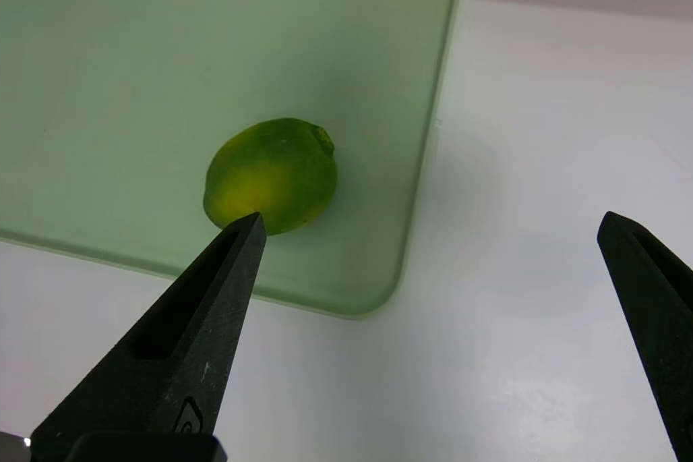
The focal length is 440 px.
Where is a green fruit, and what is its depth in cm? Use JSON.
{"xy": [273, 172], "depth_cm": 24.2}
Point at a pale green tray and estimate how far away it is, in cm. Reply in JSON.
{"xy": [111, 86], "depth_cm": 32.3}
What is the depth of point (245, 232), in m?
0.107
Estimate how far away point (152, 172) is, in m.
0.316
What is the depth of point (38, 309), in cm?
32.5
